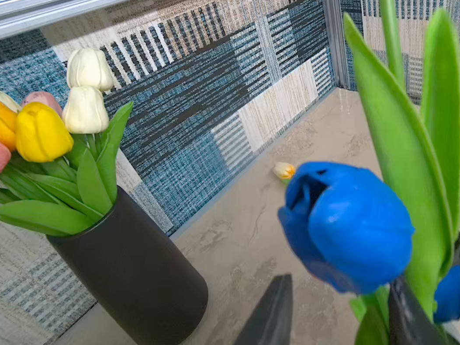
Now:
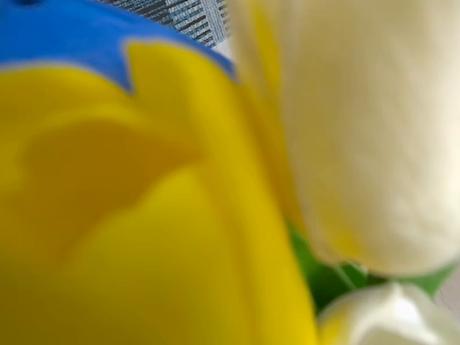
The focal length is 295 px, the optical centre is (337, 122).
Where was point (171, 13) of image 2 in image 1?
[238, 61]
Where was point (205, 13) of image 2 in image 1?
[265, 58]
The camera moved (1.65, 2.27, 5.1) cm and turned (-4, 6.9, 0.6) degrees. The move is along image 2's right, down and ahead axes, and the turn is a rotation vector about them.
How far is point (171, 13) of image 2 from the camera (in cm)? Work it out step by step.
Same point in image 1: (238, 61)
Lens distortion: small, but non-square pixels can throw off triangulation
Depth by eye ≈ 52.5 cm
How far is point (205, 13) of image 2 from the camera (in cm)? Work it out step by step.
Same point in image 1: (265, 58)
Lens distortion: small, but non-square pixels can throw off triangulation
Depth by eye ≈ 58.5 cm
